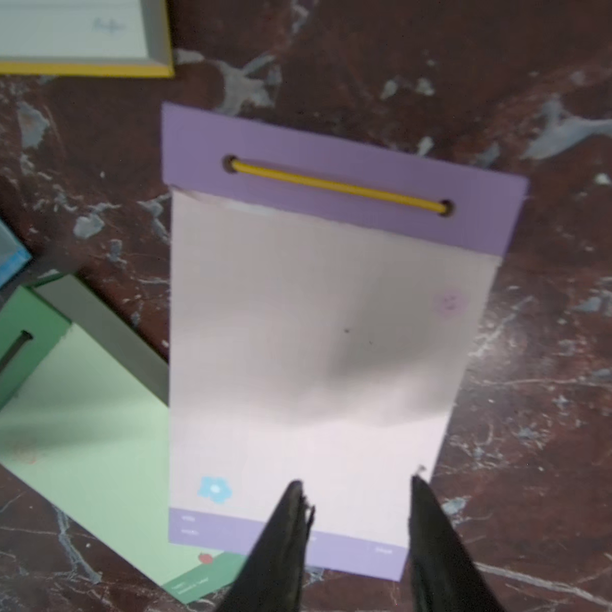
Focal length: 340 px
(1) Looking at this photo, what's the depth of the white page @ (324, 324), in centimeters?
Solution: 10.3 cm.
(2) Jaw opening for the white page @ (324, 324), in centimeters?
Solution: 9.2 cm.
